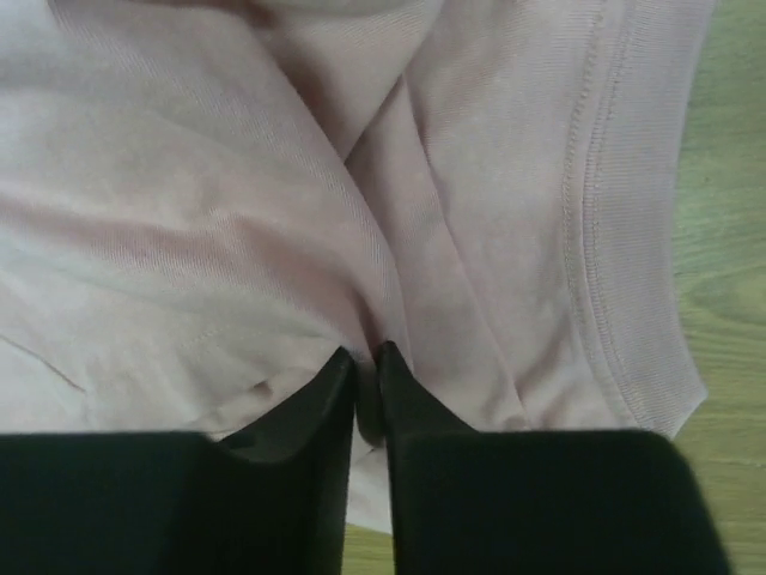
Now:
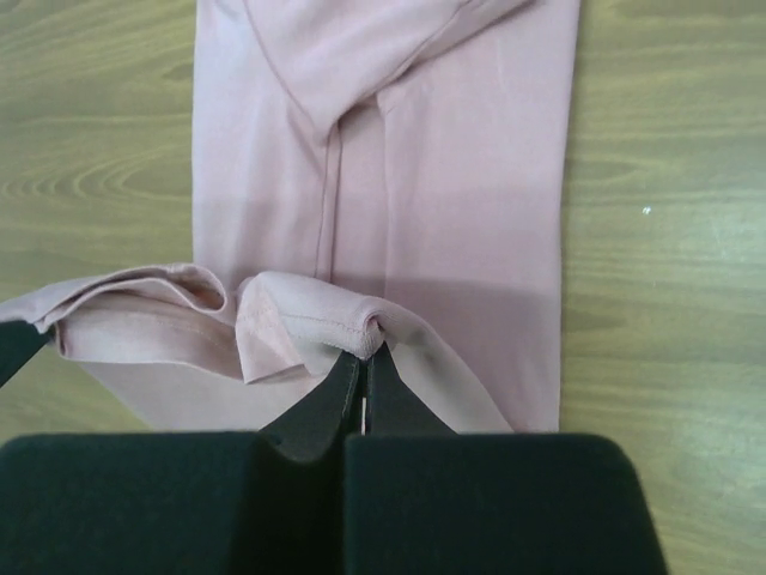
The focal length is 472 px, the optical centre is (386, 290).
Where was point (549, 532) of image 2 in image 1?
on the gripper
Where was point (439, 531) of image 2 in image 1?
on the gripper
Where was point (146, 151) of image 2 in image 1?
out of view
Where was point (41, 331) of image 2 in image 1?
moved
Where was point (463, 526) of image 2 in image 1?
on the gripper
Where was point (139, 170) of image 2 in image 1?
out of view
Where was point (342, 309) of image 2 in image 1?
moved
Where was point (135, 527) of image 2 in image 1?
on the gripper
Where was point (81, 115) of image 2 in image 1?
out of view
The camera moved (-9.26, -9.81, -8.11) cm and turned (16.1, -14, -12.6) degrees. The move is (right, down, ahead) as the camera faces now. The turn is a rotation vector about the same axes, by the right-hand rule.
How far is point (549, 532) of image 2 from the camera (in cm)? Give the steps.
Match in image 1: it moves with the camera, so can't triangulate
Depth by eye ≈ 3.0 cm
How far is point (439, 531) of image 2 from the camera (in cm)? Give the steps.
Match in image 1: it moves with the camera, so can't triangulate
Depth by eye ≈ 3.0 cm
